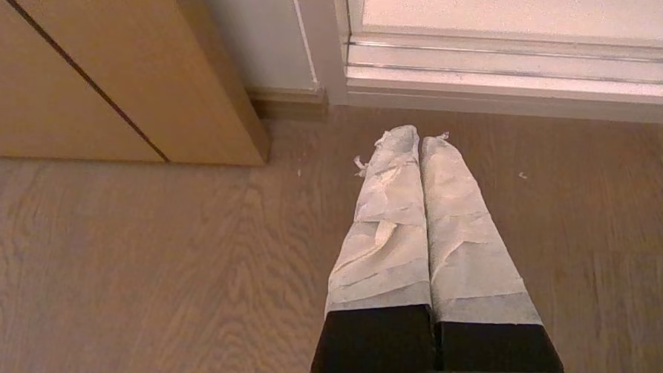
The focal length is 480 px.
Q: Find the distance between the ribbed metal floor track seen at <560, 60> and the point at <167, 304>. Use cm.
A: I'd say 71.3 cm.
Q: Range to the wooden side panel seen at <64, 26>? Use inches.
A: Its depth is about 18.7 in.
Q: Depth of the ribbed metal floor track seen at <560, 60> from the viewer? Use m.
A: Around 0.737 m.
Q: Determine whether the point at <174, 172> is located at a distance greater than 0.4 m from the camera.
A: Yes.
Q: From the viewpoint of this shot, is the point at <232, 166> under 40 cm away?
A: No.
